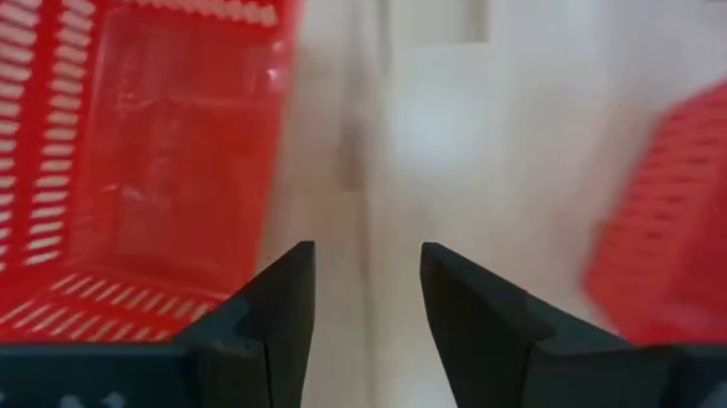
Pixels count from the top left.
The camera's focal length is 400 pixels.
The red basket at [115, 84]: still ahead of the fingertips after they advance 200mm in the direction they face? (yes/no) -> no
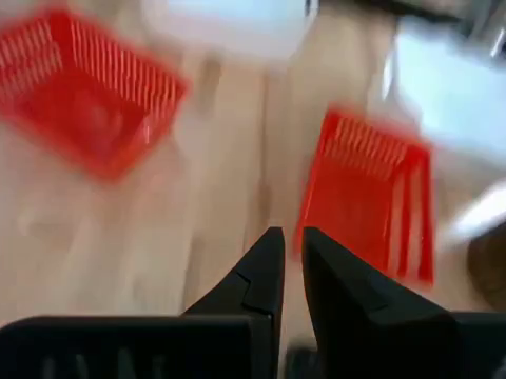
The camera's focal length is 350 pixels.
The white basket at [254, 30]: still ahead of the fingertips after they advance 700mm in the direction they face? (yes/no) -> no
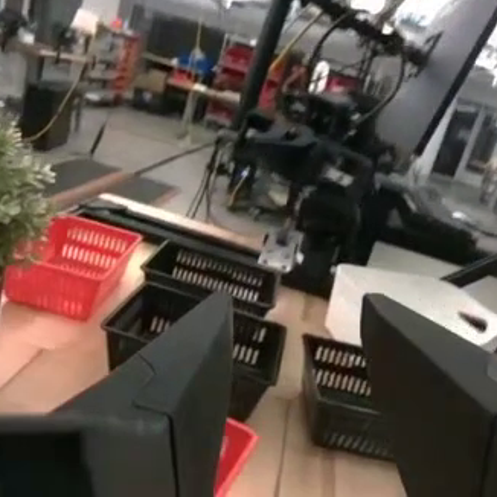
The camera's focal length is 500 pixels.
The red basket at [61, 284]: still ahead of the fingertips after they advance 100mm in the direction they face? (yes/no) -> yes
